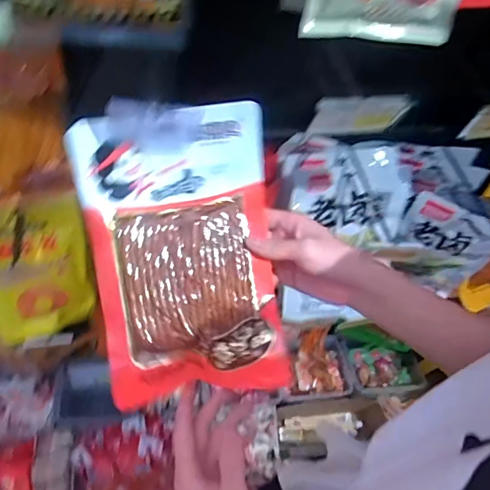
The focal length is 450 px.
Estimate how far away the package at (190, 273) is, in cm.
42.7
